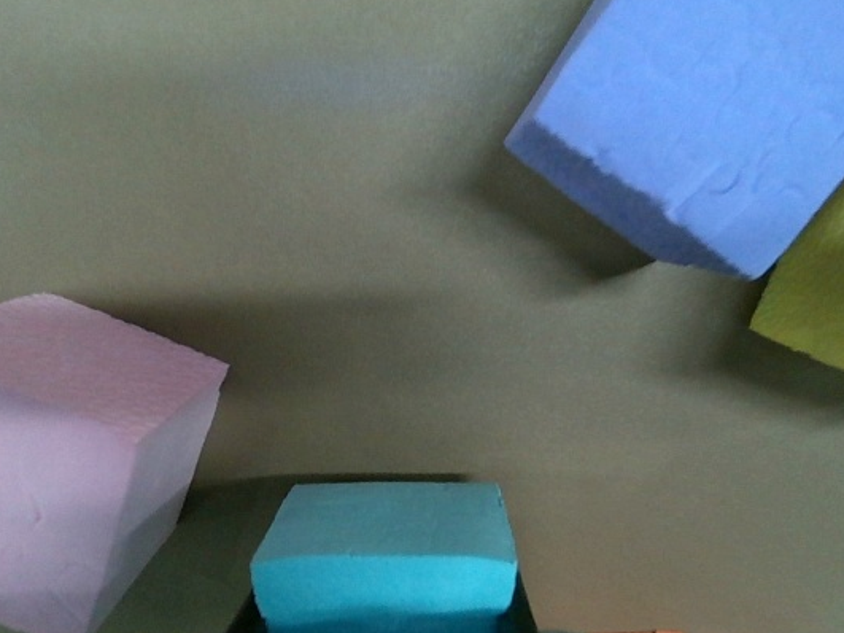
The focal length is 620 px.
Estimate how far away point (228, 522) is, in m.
0.206
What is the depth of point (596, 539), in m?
0.207
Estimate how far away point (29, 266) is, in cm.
18.6
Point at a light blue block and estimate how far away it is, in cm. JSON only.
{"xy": [383, 578], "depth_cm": 13.3}
